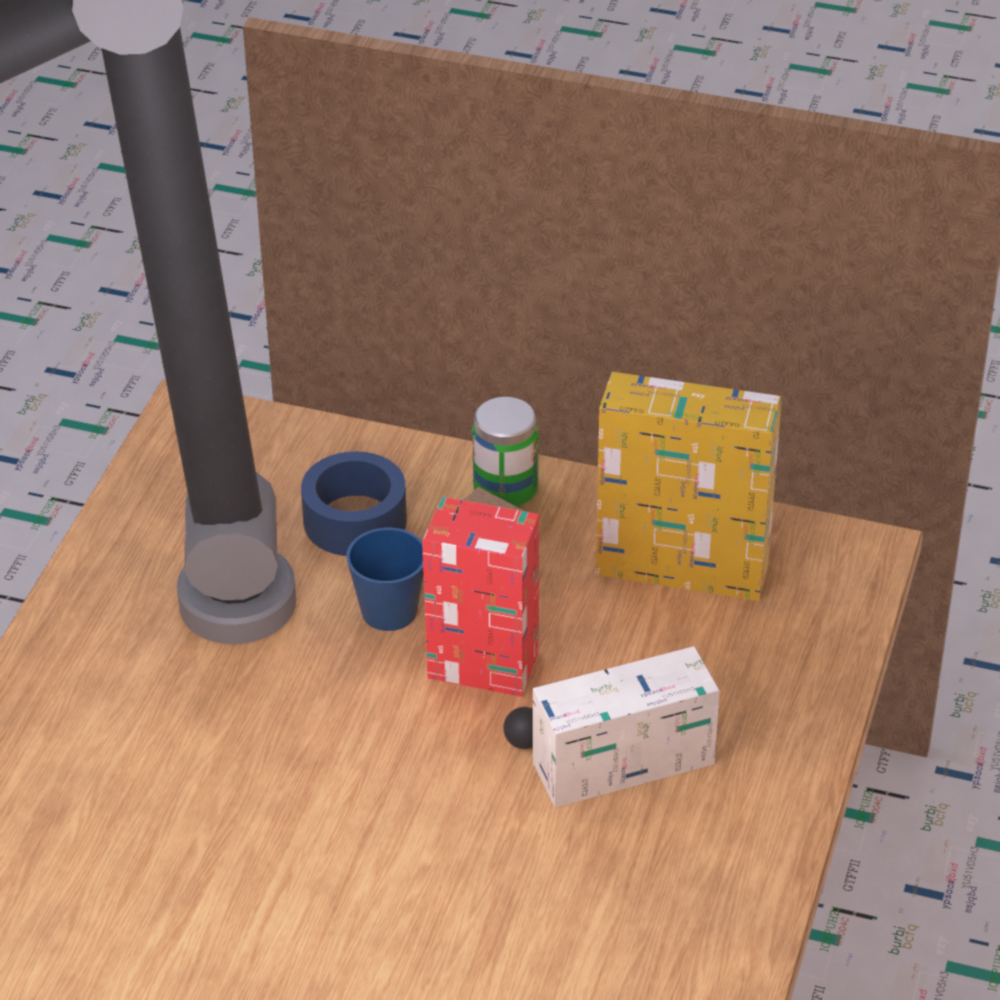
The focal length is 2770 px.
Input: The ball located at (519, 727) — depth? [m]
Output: 2.56
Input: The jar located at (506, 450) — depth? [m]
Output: 2.78
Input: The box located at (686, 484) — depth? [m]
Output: 2.65
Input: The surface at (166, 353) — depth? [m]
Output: 2.49
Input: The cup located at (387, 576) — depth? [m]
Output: 2.73
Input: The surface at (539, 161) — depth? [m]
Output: 3.05
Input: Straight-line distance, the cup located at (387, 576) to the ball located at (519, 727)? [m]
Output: 0.25
